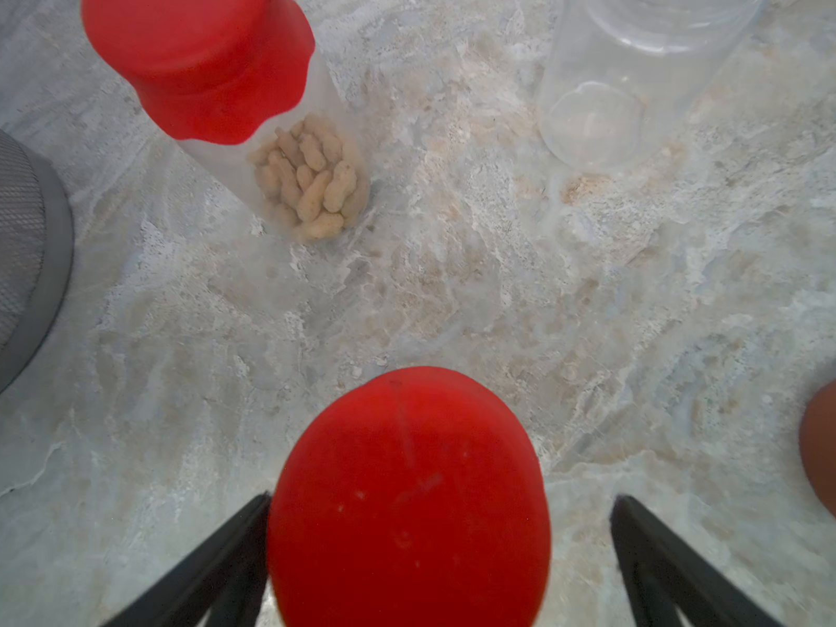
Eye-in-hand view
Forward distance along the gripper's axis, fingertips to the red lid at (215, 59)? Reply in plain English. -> The approach depth from the fingertips to the red lid at (215, 59) is about 7.5 cm.
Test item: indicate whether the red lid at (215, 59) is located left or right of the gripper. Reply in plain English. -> Horizontally, the red lid at (215, 59) is offset from the gripper to the left.
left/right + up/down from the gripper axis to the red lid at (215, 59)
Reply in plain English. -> In the gripper's frame, pointing the fingers straight at the red lid at (215, 59) calls for a shift of 7.8 cm to the left and 10.6 cm up.
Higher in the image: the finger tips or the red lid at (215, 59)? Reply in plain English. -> The red lid at (215, 59) is higher in the image.
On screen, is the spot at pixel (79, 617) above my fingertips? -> No.
